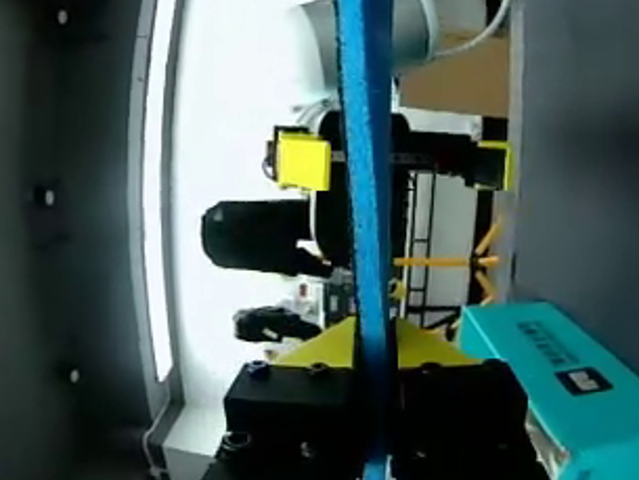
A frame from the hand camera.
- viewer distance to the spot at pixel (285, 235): 219.9 cm.
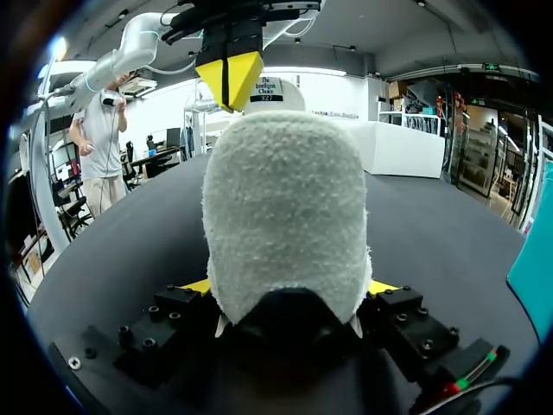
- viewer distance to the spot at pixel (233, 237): 6.1 cm.
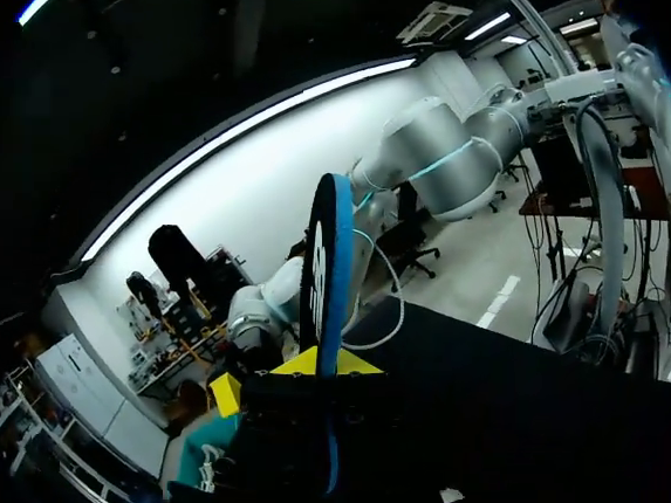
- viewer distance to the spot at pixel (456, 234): 274.4 cm.
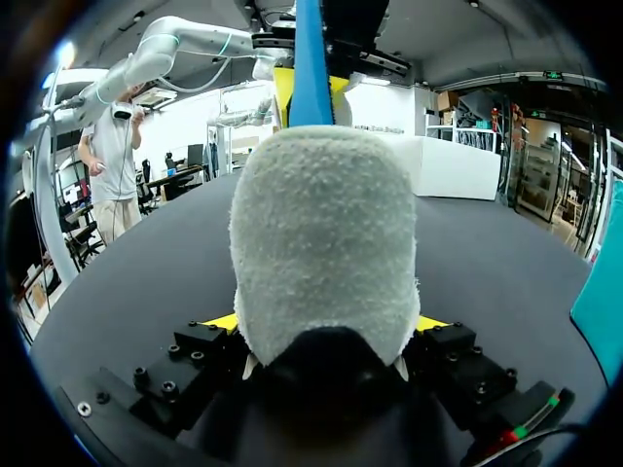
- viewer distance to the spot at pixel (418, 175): 42.4 cm.
